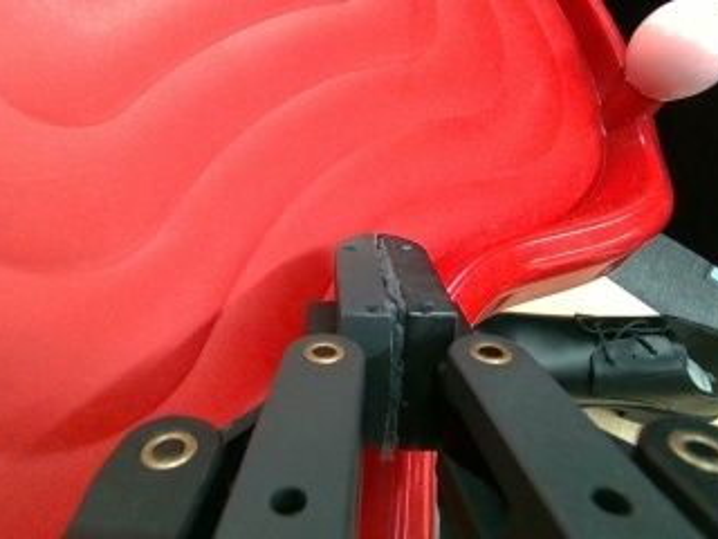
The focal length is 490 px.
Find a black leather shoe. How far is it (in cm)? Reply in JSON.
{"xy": [647, 364], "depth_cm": 40.2}
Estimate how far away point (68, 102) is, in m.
0.095
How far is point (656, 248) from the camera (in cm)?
158.6
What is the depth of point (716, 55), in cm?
14.8
